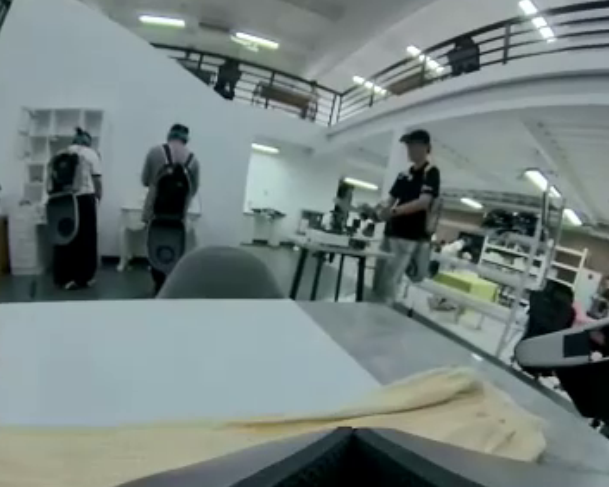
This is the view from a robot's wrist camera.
1. Estimate how far from the lens the spot at pixel (163, 85) is.
314 cm
2. is the spot at pixel (395, 373) nearer to camera compared to the spot at pixel (144, 135)
Return a boolean.
True
3. Estimate the distance from the camera to the spot at pixel (232, 389).
27 cm
